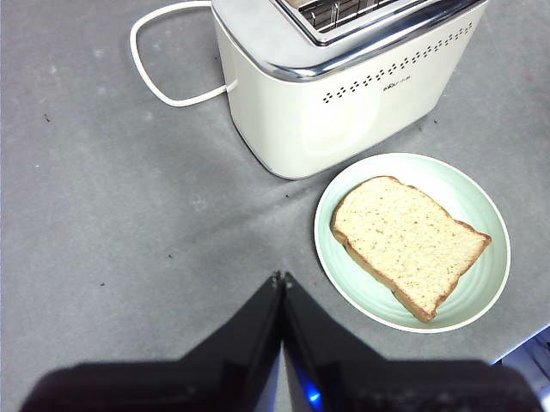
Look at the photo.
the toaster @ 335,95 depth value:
33.5 centimeters
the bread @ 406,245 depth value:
39.9 centimeters
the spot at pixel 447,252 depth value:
39.3 centimeters
